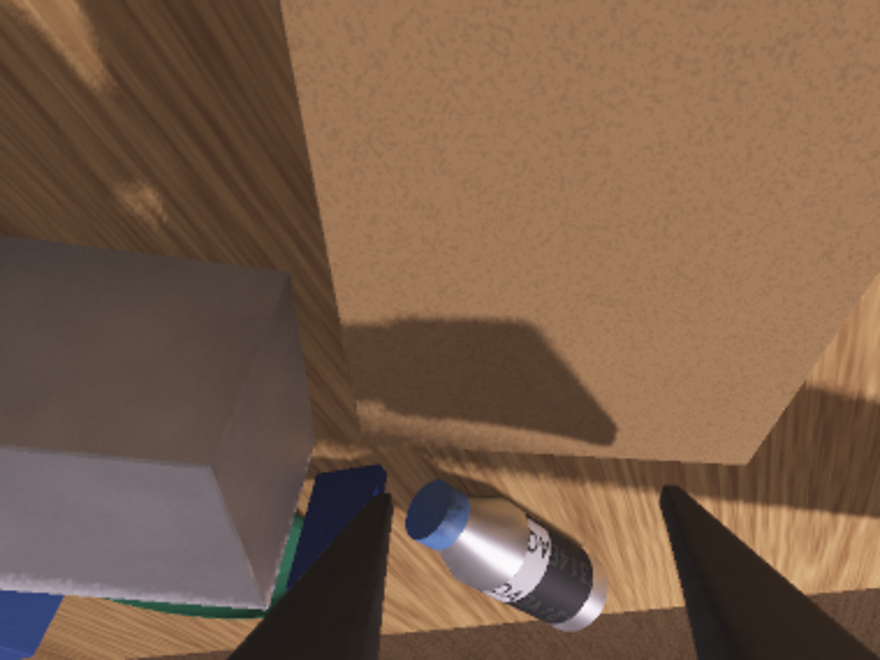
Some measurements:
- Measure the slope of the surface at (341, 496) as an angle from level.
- Around 90 degrees
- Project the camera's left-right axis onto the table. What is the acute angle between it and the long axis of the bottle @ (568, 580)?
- Around 46 degrees
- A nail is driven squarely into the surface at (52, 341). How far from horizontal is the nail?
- Around 0 degrees
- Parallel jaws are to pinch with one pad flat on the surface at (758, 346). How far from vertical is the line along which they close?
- Around 0 degrees
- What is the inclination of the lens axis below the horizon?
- Around 47 degrees
